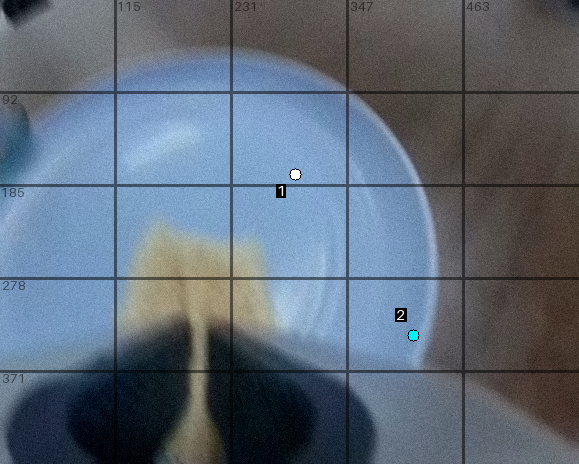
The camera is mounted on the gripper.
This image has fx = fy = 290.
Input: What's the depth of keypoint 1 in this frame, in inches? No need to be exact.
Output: about 6 inches
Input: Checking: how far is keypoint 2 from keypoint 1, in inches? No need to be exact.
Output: about 4 inches
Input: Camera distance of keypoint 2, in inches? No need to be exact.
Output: about 4 inches
